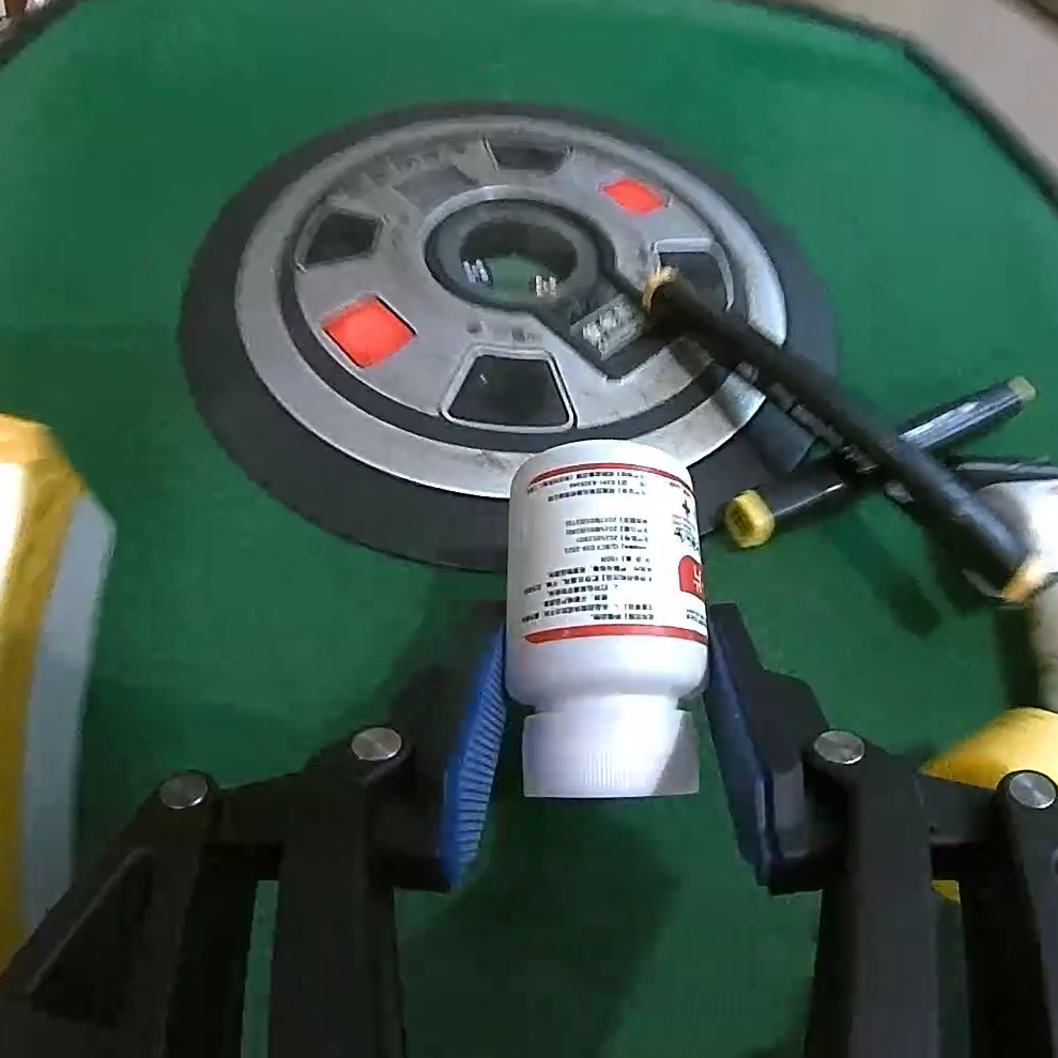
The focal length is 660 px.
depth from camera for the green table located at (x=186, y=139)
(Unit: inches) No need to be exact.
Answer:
Maybe 10 in.
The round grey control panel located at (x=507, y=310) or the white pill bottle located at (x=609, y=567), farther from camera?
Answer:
That's the round grey control panel.
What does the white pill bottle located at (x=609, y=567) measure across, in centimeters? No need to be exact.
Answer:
Looks like 4 cm.
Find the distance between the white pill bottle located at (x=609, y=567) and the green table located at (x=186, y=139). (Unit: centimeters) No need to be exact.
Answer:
About 29 cm, straight-line.
